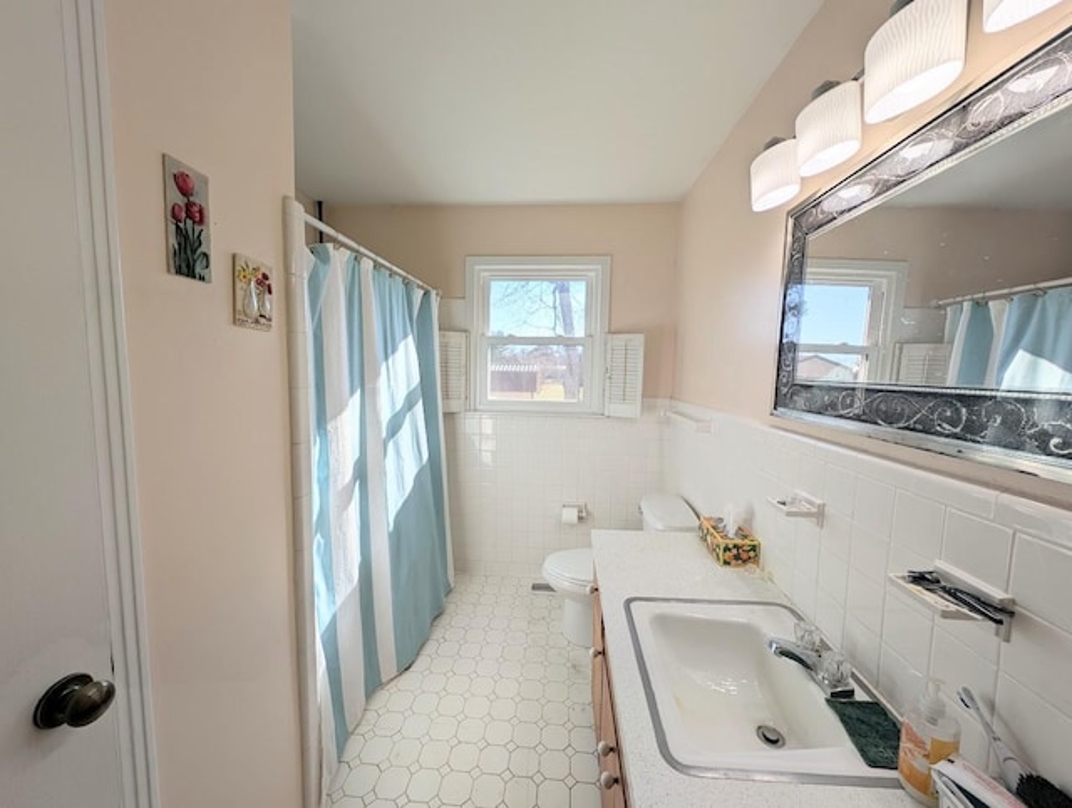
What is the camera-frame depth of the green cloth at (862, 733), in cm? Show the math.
Opposite edges: (852, 699), (895, 770)
True size across the view ≈ 14.4 cm
Apparent size = √((895 - 852)² + (770 - 699)²) = 83 px
Focal length ≈ 410 px
Distance from the camera = focal length · true size / apparent size = 410 · 14.4 / 83 = 71.1 cm
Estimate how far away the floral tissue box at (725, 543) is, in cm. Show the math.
Opposite edges: (700, 531), (760, 556)
True size across the view ≈ 20.6 cm
Apparent size = √((760 - 700)² + (556 - 531)²) = 65 px
Distance from the camera = focal length · true size / apparent size = 410 · 20.6 / 65 = 129.9 cm
